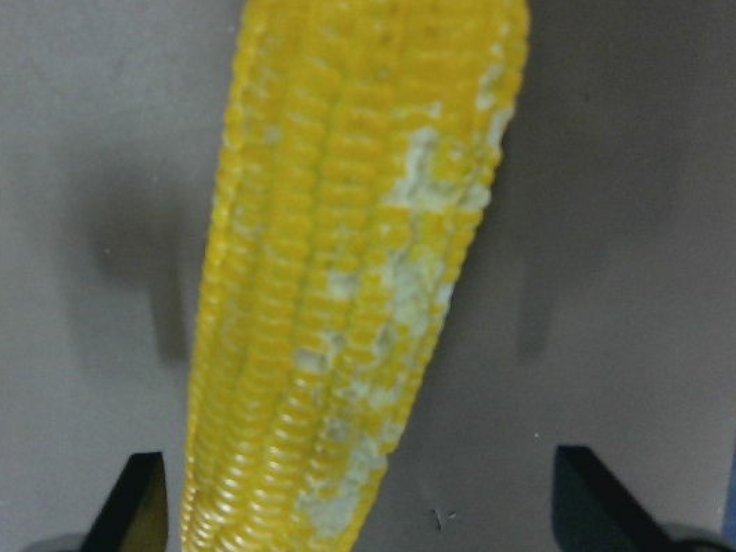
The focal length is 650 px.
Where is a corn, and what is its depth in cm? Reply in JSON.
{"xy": [381, 52], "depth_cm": 10.2}
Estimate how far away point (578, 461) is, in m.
0.136
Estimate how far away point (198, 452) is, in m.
0.143
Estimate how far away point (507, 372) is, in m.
0.183
